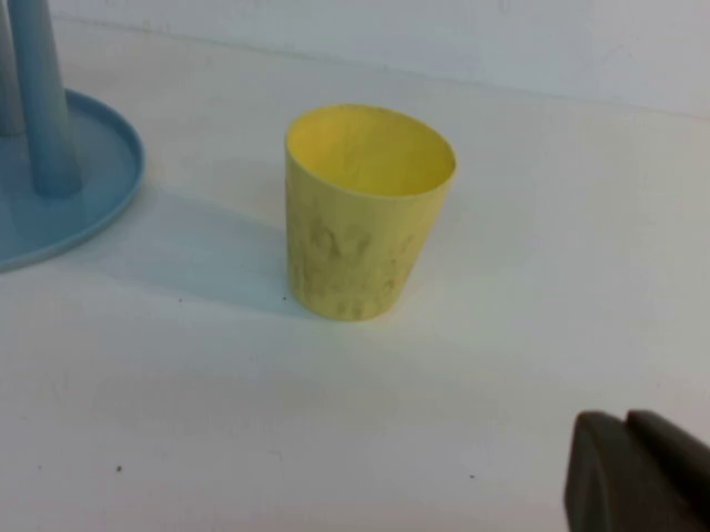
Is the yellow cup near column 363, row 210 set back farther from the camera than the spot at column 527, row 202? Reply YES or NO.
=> NO
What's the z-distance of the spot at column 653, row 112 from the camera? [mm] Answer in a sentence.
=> The estimated depth of the spot at column 653, row 112 from the camera is 593 mm.
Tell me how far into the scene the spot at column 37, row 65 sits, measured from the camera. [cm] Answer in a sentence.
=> The spot at column 37, row 65 lies at roughly 32.7 cm from the camera.
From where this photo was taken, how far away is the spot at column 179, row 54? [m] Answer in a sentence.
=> The z-distance from the camera to the spot at column 179, row 54 is 0.508 m.
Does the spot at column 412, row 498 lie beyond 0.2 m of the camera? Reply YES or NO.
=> YES
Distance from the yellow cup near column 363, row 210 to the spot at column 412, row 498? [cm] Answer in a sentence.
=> The estimated distance from the yellow cup near column 363, row 210 to the spot at column 412, row 498 is 11.8 cm.
